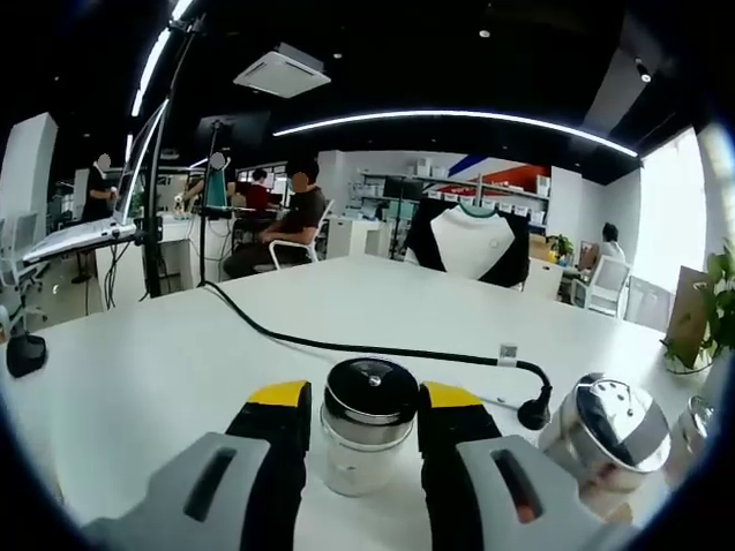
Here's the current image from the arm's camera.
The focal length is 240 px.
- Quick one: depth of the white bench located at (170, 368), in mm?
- 178 mm
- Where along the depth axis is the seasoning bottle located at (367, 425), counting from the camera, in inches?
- 3.4 in
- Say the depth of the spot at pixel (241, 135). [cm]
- 137.4 cm
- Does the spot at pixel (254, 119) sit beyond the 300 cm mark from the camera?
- No
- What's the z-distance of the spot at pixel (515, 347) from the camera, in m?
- 0.181 m
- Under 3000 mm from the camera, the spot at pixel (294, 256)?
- Yes
